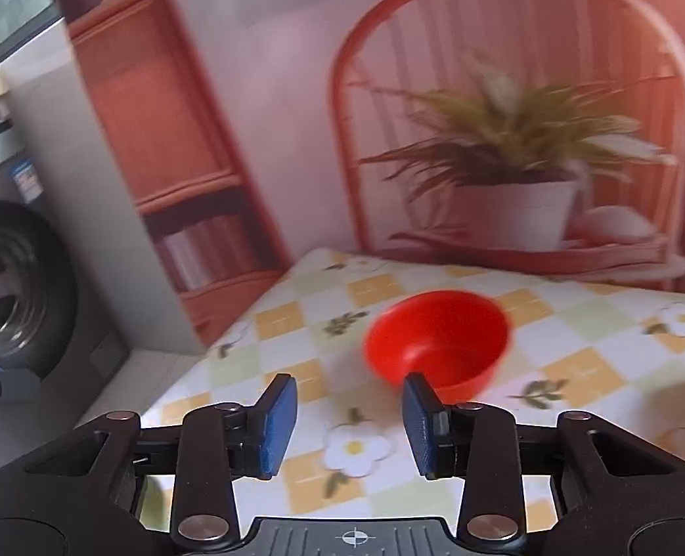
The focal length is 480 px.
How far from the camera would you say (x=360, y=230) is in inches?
25.62

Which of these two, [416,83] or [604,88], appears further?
[416,83]

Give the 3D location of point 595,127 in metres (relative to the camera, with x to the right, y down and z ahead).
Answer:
(0.265, -0.157, 0.449)

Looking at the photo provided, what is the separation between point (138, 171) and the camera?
0.667 meters

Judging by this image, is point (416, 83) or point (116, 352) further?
point (116, 352)

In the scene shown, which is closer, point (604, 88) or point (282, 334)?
point (604, 88)

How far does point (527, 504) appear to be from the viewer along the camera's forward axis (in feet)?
0.937

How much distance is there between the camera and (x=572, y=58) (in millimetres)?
409

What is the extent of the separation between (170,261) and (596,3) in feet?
2.232

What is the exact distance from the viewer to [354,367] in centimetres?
45.2

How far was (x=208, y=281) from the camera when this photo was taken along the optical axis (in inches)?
30.13

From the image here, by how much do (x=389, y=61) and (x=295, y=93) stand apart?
0.391 ft

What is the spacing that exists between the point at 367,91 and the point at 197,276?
41.5 cm

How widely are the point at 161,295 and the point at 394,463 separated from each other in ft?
3.599

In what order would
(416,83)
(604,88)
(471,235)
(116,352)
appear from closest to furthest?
(604,88), (416,83), (471,235), (116,352)

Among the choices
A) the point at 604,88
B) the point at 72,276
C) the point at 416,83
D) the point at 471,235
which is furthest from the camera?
the point at 72,276

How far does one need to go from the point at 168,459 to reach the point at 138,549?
39mm

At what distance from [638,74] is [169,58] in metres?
0.535

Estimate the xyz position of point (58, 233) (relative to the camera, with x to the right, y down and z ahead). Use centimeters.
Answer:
(-83.0, -12.7, 126.3)

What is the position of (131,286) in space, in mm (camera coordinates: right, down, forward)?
(-612, 27, 1333)

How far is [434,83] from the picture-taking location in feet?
1.567

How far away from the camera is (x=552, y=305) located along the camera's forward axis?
45.0cm

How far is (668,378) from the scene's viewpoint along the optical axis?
33.2 centimetres
